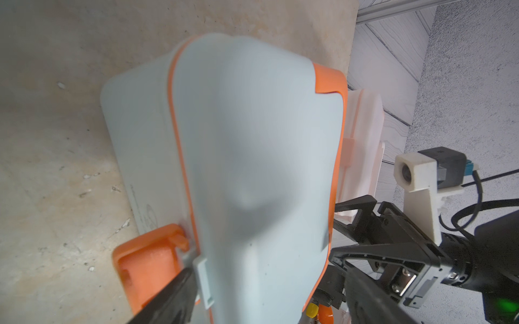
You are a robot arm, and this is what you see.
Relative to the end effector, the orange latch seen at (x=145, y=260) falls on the left.
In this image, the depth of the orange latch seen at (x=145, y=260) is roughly 9 cm.
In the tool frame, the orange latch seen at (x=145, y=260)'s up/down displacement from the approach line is 1 cm up.
